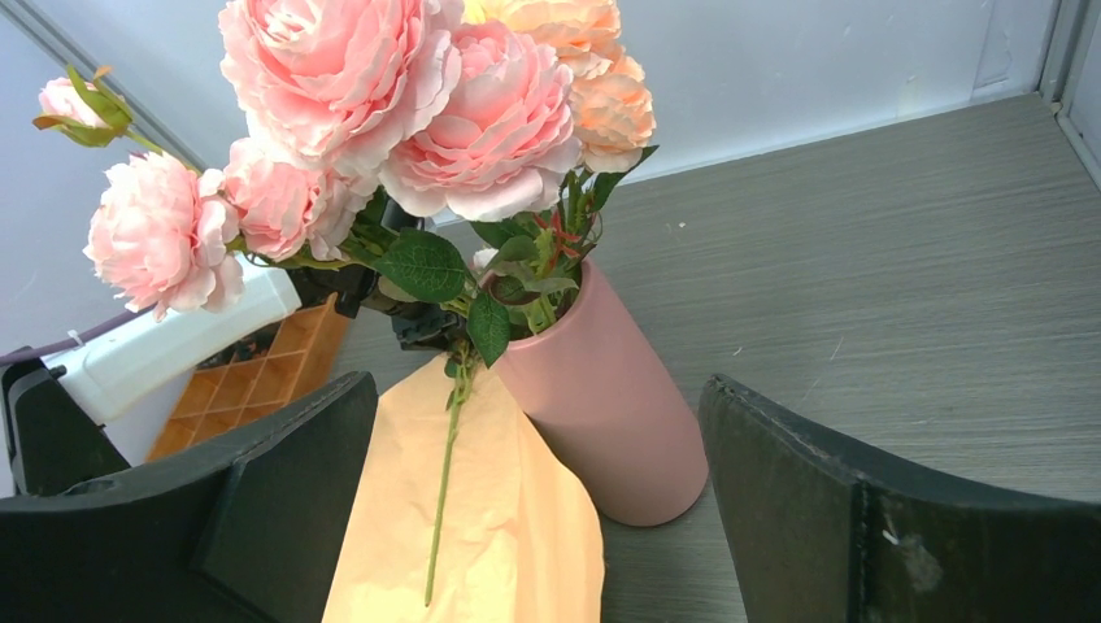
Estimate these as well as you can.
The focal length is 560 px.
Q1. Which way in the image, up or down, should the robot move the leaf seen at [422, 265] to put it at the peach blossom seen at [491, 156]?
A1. up

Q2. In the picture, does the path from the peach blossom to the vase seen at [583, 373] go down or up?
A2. down

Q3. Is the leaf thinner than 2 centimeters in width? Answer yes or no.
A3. no

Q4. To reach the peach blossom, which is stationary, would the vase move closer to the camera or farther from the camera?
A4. closer

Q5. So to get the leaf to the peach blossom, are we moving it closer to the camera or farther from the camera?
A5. closer

